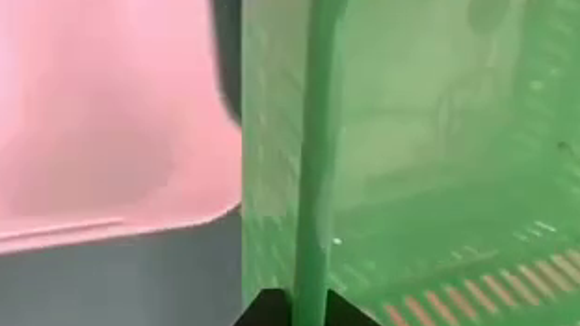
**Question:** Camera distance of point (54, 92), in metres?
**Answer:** 0.254 m, roughly.

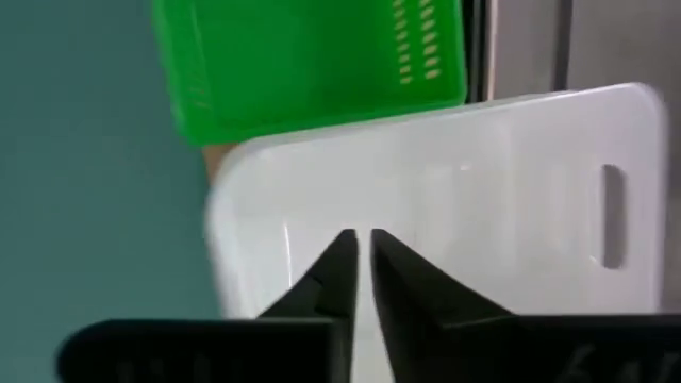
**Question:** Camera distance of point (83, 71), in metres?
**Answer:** 0.228 m, roughly.

